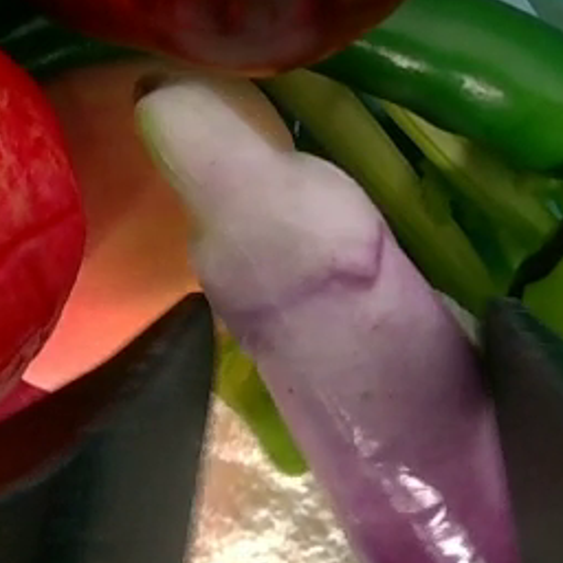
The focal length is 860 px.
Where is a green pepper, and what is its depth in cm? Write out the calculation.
Pixel: (462, 60)
Opposite edges: (468, 138), (529, 14)
Span in the image = sqrt((529 - 468)^2 + (138 - 14)^2) = 138 px
True span ≈ 2.9 cm
Distance = focal length * true span / span in the image = 860 * 2.9 / 138 = 18.1 cm
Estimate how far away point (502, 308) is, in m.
0.143
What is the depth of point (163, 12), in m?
0.110
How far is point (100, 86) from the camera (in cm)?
15.6
